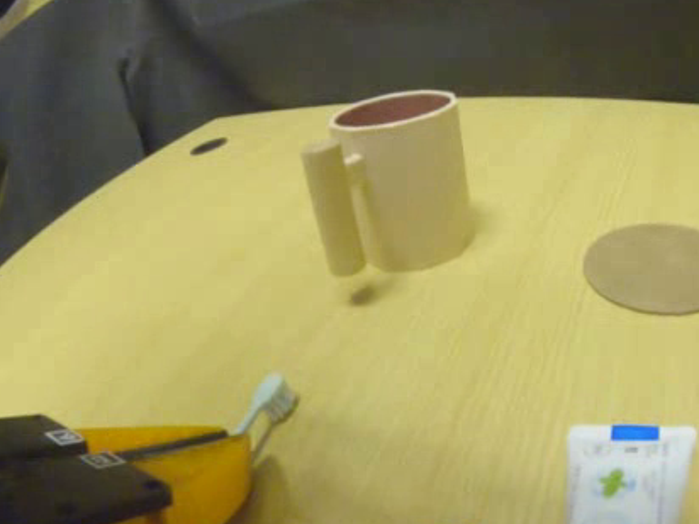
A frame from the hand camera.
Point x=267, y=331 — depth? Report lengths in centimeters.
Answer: 30
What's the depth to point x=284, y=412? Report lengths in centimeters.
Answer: 24
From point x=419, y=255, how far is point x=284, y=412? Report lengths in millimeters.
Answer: 127
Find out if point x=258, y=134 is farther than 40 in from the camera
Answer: no
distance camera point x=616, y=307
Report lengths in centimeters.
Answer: 23
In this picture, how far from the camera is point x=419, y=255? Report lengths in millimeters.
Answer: 307
